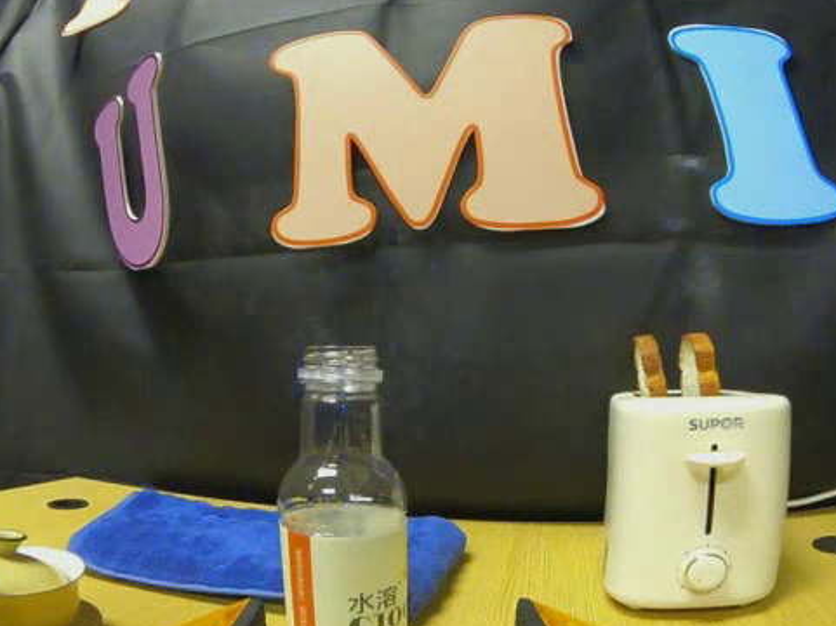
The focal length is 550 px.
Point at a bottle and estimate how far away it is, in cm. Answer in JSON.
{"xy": [345, 579], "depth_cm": 21.6}
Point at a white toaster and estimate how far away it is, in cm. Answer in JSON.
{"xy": [701, 446], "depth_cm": 27.6}
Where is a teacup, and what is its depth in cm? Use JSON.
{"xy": [13, 579], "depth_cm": 21.7}
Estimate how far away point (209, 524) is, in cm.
44.3
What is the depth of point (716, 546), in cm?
27.0
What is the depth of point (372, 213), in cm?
52.9
